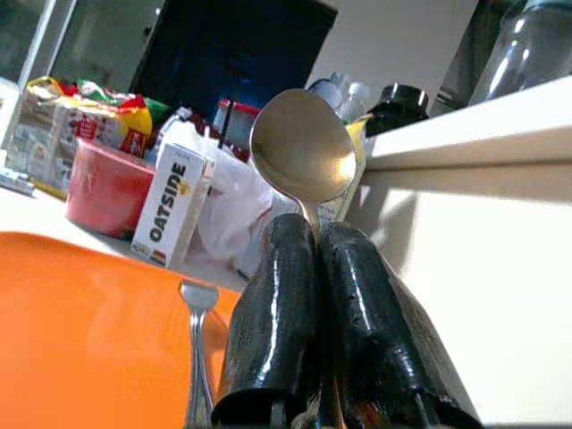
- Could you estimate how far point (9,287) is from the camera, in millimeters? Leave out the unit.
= 194
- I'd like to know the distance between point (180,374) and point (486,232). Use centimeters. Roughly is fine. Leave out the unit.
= 23
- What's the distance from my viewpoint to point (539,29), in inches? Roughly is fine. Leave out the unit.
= 18
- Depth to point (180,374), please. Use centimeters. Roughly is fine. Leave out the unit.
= 18
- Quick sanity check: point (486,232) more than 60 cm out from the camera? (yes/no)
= No.
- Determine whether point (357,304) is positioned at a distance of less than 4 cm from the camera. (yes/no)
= No.
